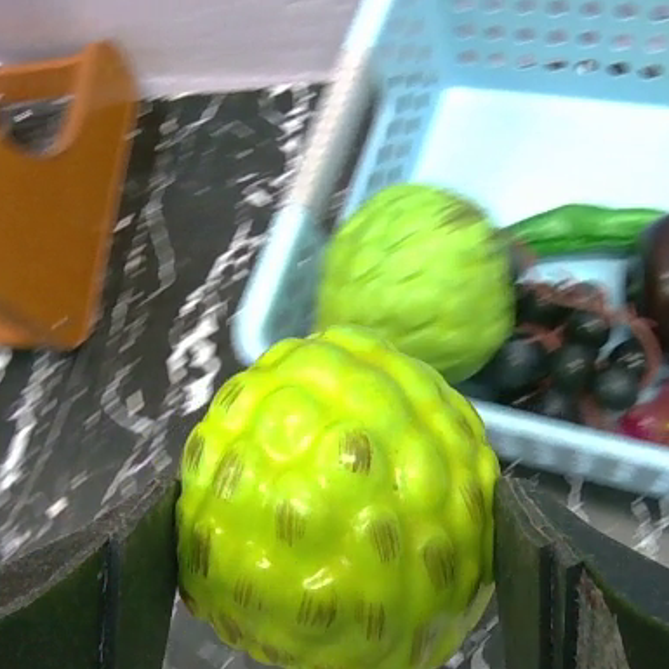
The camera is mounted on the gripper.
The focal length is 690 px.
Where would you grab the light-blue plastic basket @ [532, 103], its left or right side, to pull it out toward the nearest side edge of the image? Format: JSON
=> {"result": "right"}
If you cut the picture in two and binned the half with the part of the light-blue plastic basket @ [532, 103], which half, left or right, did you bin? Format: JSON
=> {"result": "right"}
